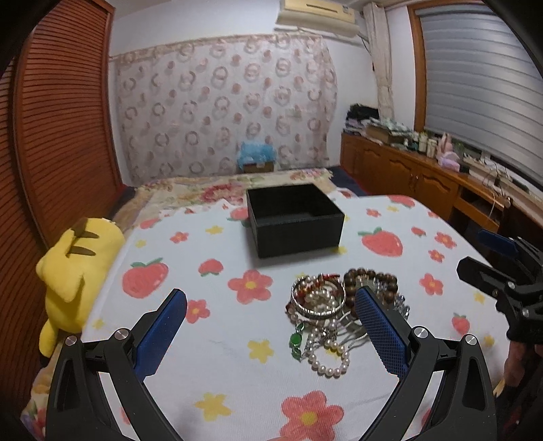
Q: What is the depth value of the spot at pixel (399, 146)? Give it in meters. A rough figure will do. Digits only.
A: 1.43
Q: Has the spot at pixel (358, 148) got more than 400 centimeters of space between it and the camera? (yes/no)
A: no
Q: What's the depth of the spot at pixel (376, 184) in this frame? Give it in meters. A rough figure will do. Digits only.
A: 1.73
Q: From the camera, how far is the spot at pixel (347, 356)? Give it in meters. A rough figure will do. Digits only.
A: 0.17
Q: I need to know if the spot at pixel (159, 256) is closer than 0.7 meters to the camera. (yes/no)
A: yes
